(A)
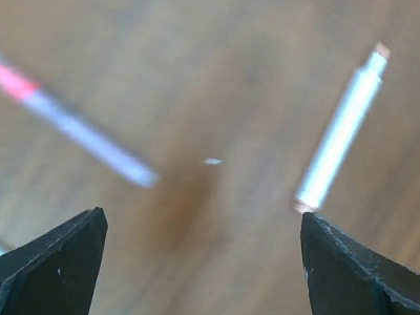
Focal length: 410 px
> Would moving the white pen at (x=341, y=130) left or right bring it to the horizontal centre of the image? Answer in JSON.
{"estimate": "left"}
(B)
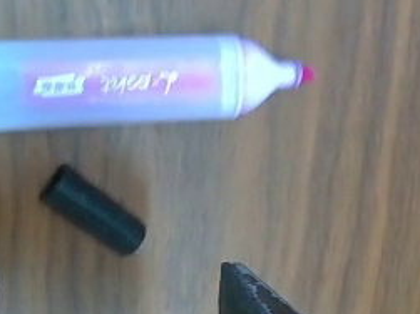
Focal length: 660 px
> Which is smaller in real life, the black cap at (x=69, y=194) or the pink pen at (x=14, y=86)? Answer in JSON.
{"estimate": "black cap"}
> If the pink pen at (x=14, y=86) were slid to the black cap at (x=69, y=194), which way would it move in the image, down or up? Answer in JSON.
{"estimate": "down"}
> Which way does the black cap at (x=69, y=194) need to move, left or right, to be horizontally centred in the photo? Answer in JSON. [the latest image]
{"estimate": "right"}
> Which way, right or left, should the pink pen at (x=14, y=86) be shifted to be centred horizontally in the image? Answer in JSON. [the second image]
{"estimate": "right"}
